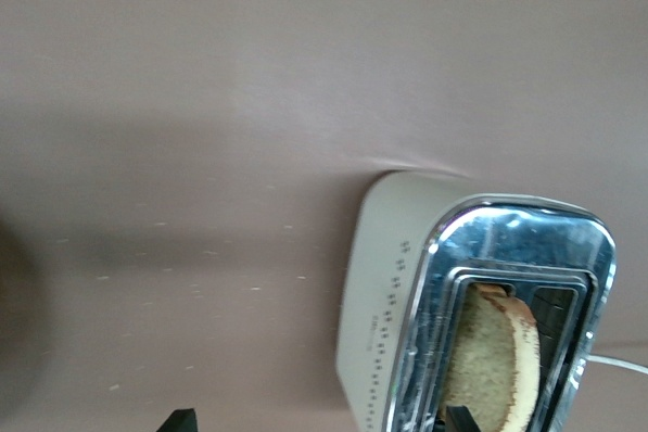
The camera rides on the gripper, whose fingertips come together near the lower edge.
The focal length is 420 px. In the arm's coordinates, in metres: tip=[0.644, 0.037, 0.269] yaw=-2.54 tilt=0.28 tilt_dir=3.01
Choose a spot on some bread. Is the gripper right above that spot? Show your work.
Bread: at (495, 364)
Where the gripper would land: (279, 243)
Offset right in the picture: about 0.120 m
Offset up in the picture: about -0.035 m
Picture right, in the arm's axes = (cos(yaw), sin(yaw)) = (cos(-2.54), sin(-2.54)) = (-0.824, -0.566)
Picture up, in the arm's axes = (-sin(yaw), cos(yaw)) = (0.566, -0.824)
Move = offset right * picture right + offset up * picture up = 0.120 * (-0.824, -0.566) + (-0.035) * (0.566, -0.824) = (-0.119, -0.039) m
Goal = tip + move = (0.644, 0.037) + (-0.119, -0.039) = (0.525, -0.002) m
Distance to move = sqrt((-0.119)^2 + (-0.039)^2) = 0.125 m
Lined up (within 0.02 m)? 0.125 >= 0.02, so no
